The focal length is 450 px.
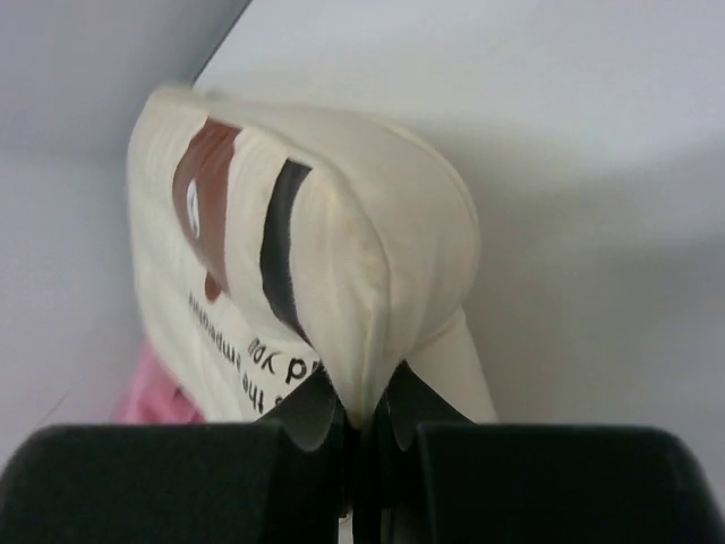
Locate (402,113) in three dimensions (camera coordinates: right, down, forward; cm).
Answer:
(2.0, -9.5, 26.2)

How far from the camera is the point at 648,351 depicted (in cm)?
18.0

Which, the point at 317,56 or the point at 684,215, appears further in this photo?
the point at 317,56

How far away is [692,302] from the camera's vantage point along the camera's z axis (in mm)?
167

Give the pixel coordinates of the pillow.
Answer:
(341,227)

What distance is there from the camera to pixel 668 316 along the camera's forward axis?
0.569ft

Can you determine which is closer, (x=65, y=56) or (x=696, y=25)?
(x=696, y=25)

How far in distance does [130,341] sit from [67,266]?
0.171 meters

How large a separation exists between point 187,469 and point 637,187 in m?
0.194

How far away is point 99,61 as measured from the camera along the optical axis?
0.539 metres

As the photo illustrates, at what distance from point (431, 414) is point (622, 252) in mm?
143

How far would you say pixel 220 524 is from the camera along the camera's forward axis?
0.097 ft

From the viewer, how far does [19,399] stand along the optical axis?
0.723 meters

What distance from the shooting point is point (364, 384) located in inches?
3.82

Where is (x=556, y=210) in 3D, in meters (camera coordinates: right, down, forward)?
(0.086, -0.029, 0.202)

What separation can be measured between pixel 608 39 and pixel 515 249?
96 mm

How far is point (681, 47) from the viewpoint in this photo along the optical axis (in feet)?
0.524

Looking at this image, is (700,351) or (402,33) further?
(402,33)
